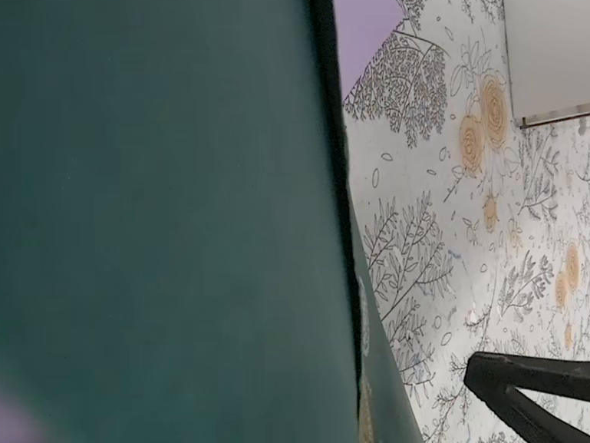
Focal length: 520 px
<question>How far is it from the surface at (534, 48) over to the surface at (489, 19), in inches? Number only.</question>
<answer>1.4</answer>
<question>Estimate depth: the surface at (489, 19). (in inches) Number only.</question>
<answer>11.9</answer>
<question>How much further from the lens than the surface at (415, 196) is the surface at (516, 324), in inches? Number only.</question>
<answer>3.4</answer>
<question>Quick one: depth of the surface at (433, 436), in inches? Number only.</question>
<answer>8.7</answer>
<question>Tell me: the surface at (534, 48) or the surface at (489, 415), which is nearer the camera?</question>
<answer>surface at (489, 415)</answer>
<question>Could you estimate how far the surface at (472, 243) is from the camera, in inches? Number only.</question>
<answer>10.5</answer>
